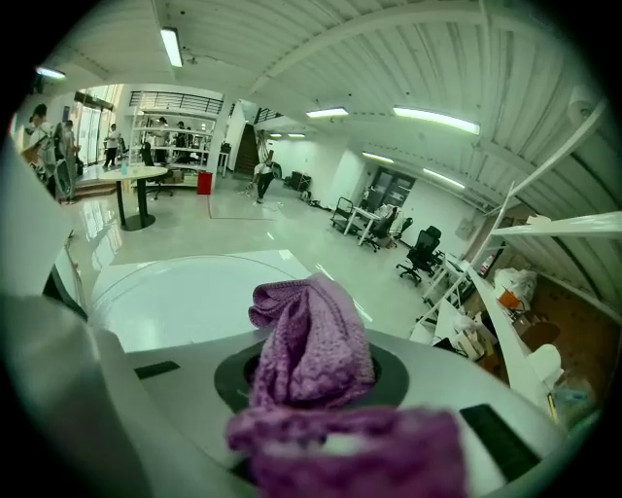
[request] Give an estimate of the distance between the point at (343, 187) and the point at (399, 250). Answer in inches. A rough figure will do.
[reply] 122 inches
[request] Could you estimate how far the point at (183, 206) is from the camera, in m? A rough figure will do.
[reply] 2.18 meters
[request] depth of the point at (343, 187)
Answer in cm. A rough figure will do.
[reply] 531 centimeters
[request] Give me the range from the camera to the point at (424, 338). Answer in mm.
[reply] 1375 millimeters
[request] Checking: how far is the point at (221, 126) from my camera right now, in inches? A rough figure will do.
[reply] 105 inches
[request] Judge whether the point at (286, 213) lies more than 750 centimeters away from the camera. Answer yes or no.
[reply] No
